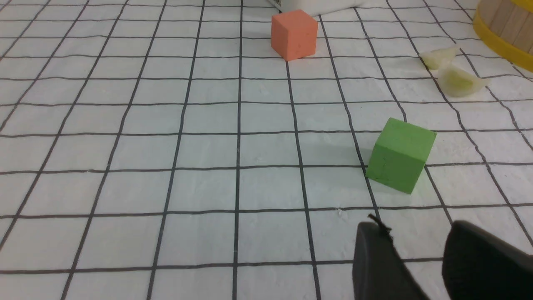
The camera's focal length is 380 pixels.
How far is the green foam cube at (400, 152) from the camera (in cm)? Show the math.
Real size ≈ 4.6 cm
Endpoints: (387, 185), (412, 124)
Apparent size = √((412 - 387)² + (185 - 124)²) = 66 px
Depth = focal length · real size / apparent size = 380 · 4.6 / 66 = 26.5 cm
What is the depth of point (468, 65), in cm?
39.7
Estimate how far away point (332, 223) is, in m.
0.246
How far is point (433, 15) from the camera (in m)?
0.484
